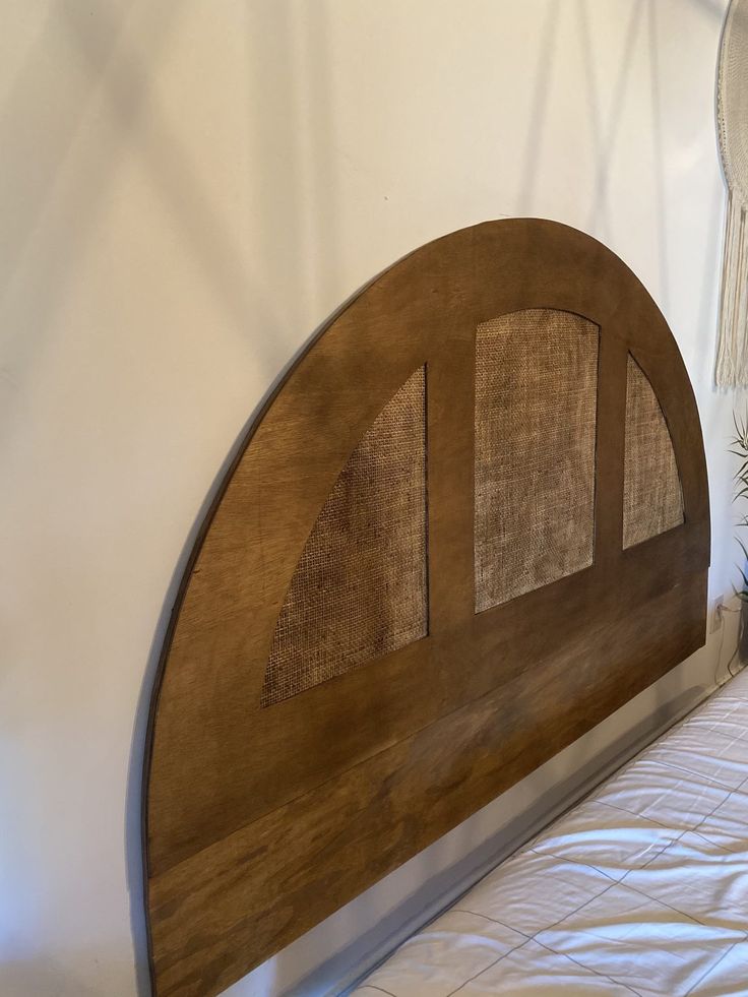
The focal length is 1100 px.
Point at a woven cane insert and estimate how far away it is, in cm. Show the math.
Location: (360, 559)
Opposite edges: (296, 693), (424, 370)
Size in pixels = √((424 − 296)² + (693 − 370)²) = 347 px
Actual size ≈ 49.7 cm
Distance from the camera = focal length × actual size ÷ size in pixels = 1100 × 49.7 ÷ 347 = 157.6 cm
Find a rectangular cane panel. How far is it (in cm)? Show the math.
Location: (534, 450)
Opposite edges: (519, 595), (544, 308)
Size in pixels = √((544 − 519)² + (595 − 308)²) = 288 px
Actual size ≈ 48.3 cm
Distance from the camera = focal length × actual size ÷ size in pixels = 1100 × 48.3 ÷ 288 = 184.5 cm
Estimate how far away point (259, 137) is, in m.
1.398
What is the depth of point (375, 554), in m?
1.589
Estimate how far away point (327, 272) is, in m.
1.510
